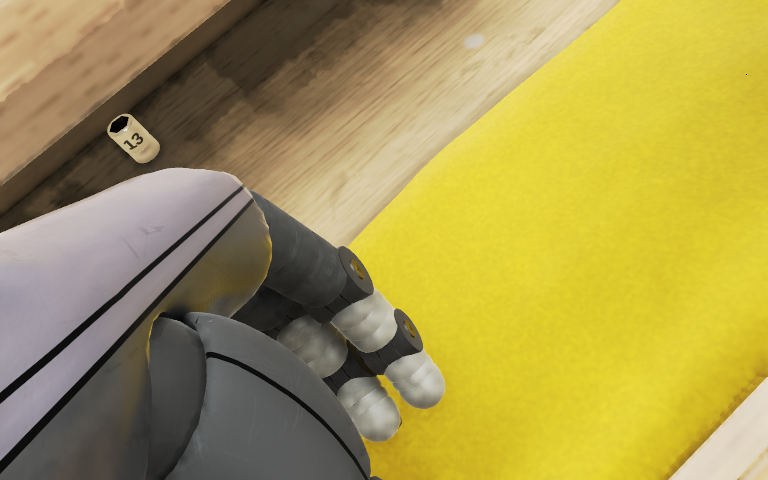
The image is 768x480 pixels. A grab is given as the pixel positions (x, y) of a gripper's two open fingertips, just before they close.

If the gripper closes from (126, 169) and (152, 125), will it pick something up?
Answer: Yes

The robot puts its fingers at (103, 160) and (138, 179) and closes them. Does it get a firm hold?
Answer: No

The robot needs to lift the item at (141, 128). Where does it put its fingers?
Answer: [[118, 168], [166, 125]]

